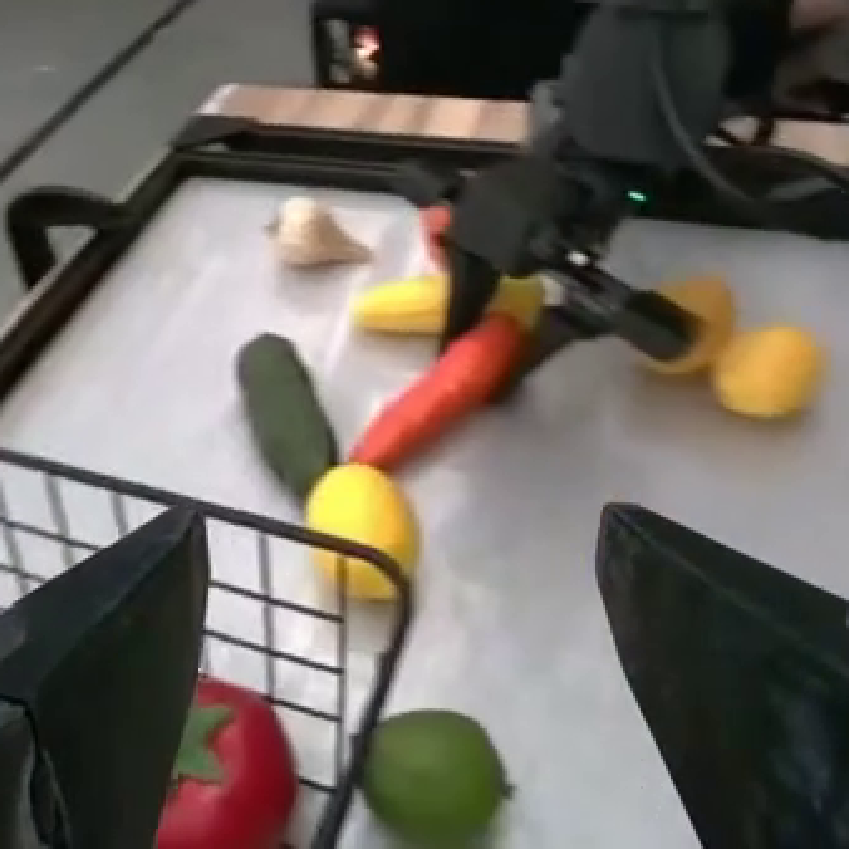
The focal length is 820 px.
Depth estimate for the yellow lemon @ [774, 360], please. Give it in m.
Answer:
0.422
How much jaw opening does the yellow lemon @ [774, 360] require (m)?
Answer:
0.054
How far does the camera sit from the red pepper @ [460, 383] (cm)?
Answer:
44.4
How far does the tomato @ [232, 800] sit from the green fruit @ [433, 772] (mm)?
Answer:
71
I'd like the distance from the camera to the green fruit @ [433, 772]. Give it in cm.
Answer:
28.6
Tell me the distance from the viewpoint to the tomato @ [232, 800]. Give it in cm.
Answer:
26.6
